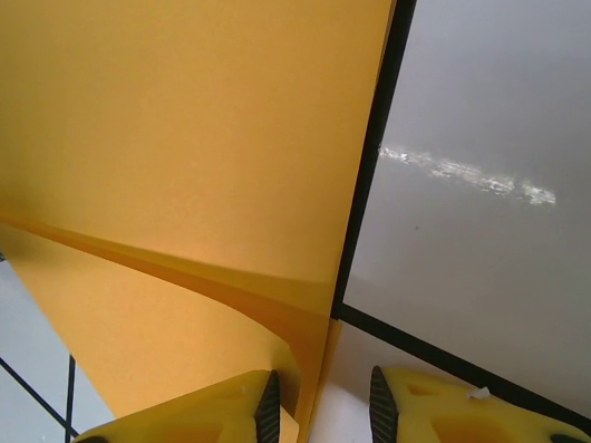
Operator: How far is the spot at 97,190 from the spot at 290,34, in inches?
Robot: 2.4 inches.
Operator: Estimate depth: the spot at 376,34. Use inches.
Robot: 3.1 inches.
Operator: Looking from the camera, how much further away is the spot at 172,150 than the spot at 517,10, in inches?
Robot: 1.3 inches.
Operator: Camera-to-spot at 290,34 range, in inches?
Robot: 3.4 inches.
Operator: Calculate the distance from the spot at 172,150 to the spot at 517,10. Use inches.
Robot: 2.9 inches.
Operator: Give me the depth of the spot at 97,190. Use inches.
Robot: 4.4 inches.
Operator: Say which is more distant from the camera: the spot at 468,13 or the spot at 322,325.
Robot: The spot at 322,325.
Operator: Compute the norm of the vector from the spot at 468,13 to the spot at 322,325. Use inches.
Robot: 2.6 inches.
